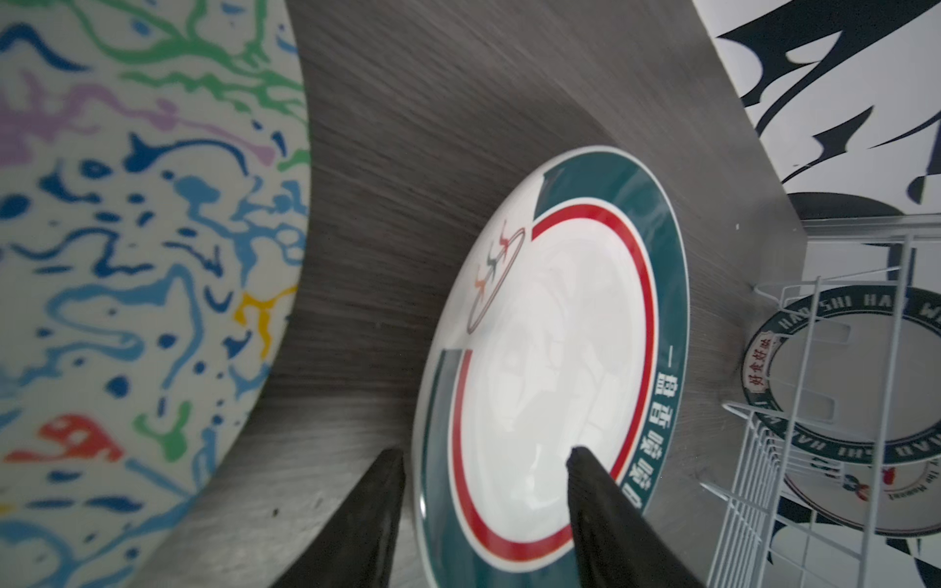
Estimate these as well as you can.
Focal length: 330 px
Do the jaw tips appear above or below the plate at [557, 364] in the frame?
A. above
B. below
B. below
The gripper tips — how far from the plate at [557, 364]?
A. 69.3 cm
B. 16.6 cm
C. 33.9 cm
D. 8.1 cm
D. 8.1 cm
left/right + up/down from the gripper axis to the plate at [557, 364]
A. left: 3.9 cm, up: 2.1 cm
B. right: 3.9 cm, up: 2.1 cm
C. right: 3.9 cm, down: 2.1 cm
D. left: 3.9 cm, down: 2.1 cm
C. right: 3.9 cm, down: 2.1 cm
